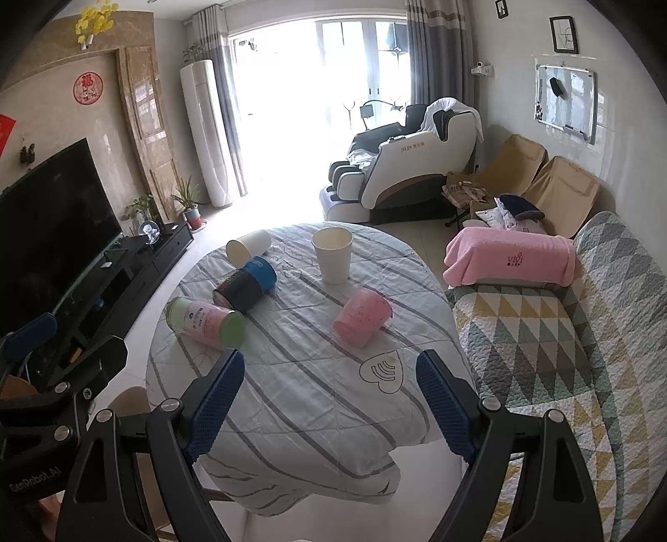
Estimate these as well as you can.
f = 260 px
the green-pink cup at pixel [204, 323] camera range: 34.8 cm
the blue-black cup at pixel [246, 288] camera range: 42.0 cm
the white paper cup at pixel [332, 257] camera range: 42.9 cm
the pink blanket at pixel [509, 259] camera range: 79.9 cm
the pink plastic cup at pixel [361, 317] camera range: 34.6 cm
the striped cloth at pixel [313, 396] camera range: 31.4 cm
